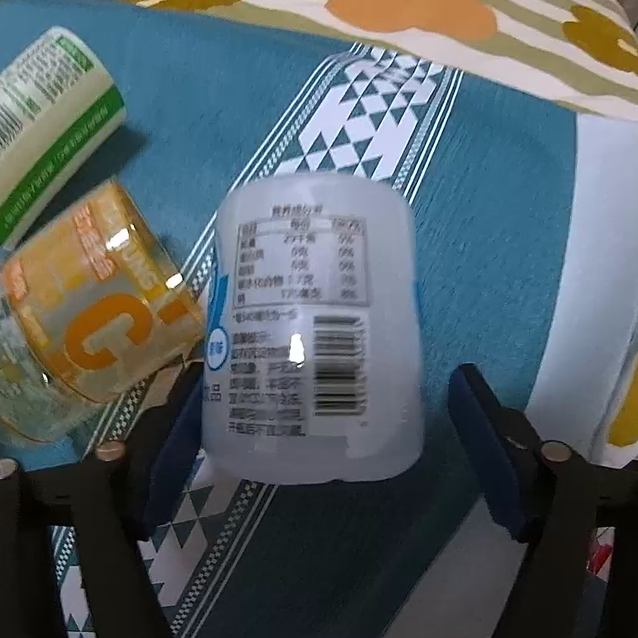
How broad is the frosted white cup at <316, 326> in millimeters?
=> 52 mm.
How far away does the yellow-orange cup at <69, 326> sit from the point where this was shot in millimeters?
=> 85 mm.
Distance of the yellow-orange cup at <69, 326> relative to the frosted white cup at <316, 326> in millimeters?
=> 63 mm.
